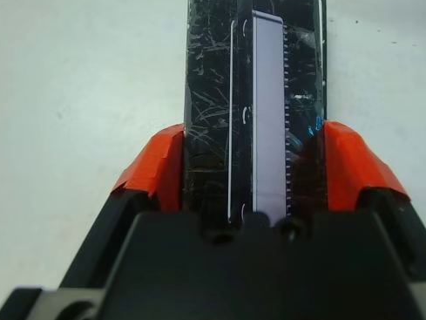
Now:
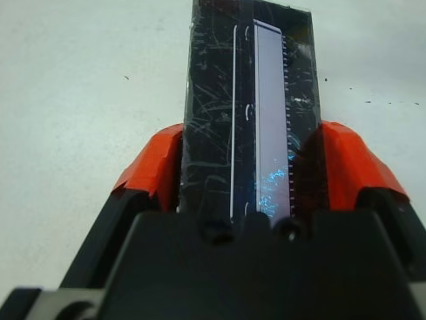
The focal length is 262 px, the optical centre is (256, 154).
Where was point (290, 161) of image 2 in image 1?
moved
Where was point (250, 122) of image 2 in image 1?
moved
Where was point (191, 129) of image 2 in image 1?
moved
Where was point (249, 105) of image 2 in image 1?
moved
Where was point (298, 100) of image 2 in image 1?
moved
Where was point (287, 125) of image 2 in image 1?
moved
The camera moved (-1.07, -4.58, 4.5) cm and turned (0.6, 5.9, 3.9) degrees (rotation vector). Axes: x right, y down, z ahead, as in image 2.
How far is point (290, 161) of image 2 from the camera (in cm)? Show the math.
Match in image 1: it moved, so can't triangulate
Estimated depth ≈ 11.2 cm
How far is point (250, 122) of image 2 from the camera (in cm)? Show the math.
Match in image 1: it moved, so can't triangulate
Estimated depth ≈ 11.4 cm
